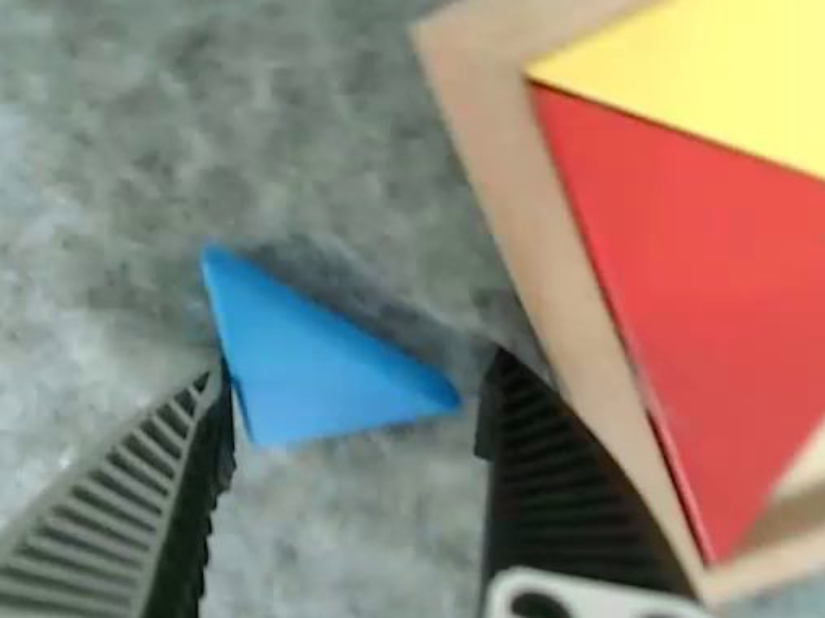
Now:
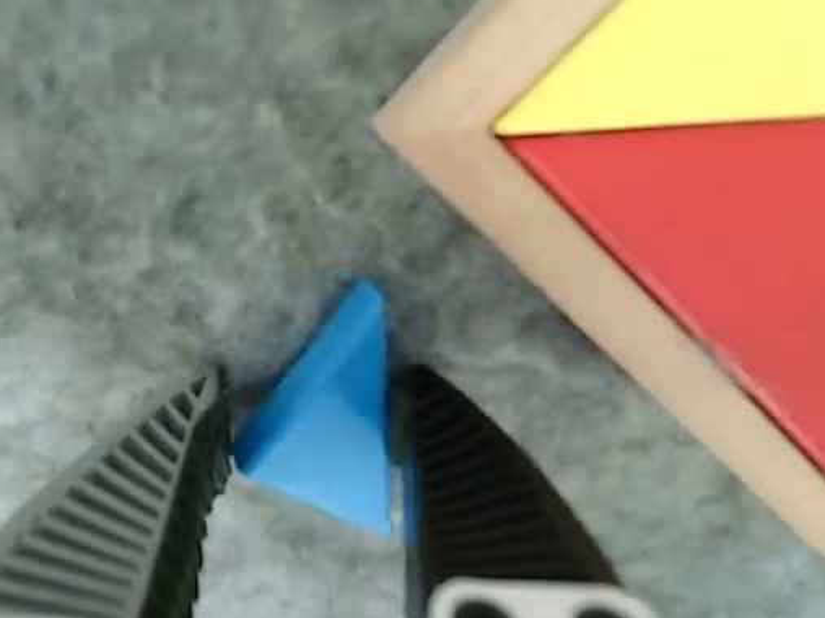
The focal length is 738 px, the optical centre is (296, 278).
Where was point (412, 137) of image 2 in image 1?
[445, 49]
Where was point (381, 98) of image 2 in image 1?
[427, 6]
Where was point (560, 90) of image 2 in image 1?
[598, 53]
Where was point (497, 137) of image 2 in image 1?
[523, 78]
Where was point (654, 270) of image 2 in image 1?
[616, 268]
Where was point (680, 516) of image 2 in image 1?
hidden
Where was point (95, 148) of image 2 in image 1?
out of view
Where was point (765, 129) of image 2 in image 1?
[762, 164]
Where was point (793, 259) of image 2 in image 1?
[741, 303]
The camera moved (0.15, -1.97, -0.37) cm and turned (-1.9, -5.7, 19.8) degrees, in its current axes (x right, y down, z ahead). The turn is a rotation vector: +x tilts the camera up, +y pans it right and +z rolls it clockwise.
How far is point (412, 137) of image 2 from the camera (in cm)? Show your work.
Match in image 1: (445, 49)
Lens distortion: small
With the camera's turn undone = (445, 49) rotated by (1.9, 5.7, -19.8) degrees = (429, -34)
Disparity in y = -34 − 137 = -171 px
Pixels from centre = -34 − 278 = -312 px
Depth = (focal length × move down − pixels from centre × move ahead) / disparity = (738 × (-1.97) − (-312) × (-0.37)) / (-171) = (-1453.86 − 115.44) / (-171) = -1569.3 / (-171) = 9.2 cm
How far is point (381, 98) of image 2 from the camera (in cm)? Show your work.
Match in image 1: (427, 6)
Lens distortion: small
With the camera's turn undone = (427, 6) rotated by (1.9, 5.7, -19.8) degrees = (397, -69)
Disparity in y = -69 − 98 = -167 px
Pixels from centre = -69 − 278 = -347 px
Depth = (focal length × move down − pixels from centre × move ahead) / disparity = (738 × (-1.97) − (-347) × (-0.37)) / (-167) = (-1453.86 − 128.39) / (-167) = -1582.25 / (-167) = 9.5 cm
